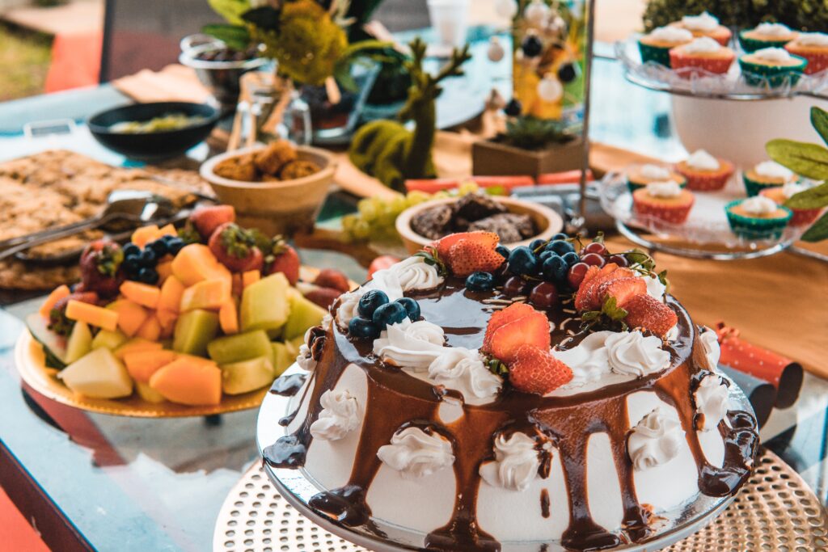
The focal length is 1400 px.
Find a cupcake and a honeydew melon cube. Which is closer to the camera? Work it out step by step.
Cupcake: at (701, 58), depth: about 136.4 cm
Honeydew melon cube: at (98, 376), depth: about 123.8 cm
Compare the depths: 123.8 < 136.4
Closer: honeydew melon cube
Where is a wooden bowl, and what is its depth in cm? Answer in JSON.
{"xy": [514, 206], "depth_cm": 139.9}
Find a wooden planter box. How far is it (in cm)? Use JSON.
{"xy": [524, 159], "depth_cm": 163.4}
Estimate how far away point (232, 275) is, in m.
1.30
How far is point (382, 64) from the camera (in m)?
1.86
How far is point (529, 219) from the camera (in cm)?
137.6
